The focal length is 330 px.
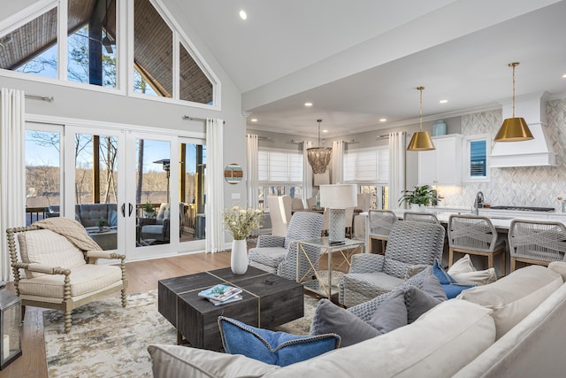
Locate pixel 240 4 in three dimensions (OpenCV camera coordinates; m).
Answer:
(-0.64, -2.74, 4.85)

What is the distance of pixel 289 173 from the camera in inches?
356

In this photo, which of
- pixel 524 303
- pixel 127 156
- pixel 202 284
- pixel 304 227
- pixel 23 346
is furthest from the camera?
pixel 127 156

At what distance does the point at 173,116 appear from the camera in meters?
5.77

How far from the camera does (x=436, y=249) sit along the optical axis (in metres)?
2.94

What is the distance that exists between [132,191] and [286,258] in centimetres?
307

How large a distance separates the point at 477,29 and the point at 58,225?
186 inches

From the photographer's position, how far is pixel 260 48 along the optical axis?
211 inches

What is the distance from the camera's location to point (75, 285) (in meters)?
2.87

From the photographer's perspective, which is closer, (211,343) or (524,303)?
(524,303)

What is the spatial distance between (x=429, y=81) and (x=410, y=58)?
1058 millimetres

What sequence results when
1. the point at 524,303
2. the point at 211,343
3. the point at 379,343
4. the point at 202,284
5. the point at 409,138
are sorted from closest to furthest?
the point at 379,343, the point at 524,303, the point at 211,343, the point at 202,284, the point at 409,138

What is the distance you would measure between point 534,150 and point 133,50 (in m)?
6.82

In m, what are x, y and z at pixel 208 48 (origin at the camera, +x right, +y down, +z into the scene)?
(-1.42, -2.67, 6.18)

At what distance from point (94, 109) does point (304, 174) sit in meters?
5.58

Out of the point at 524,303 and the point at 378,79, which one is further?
the point at 378,79

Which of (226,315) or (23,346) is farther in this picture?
(226,315)

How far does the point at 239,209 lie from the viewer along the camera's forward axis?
121 inches

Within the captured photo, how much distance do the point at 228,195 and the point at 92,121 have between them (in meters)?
2.60

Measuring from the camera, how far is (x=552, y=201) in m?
5.52

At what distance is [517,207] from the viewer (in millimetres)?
5707

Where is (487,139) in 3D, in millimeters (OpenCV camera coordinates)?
(3964, -959, 6297)

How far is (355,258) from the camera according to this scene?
320cm
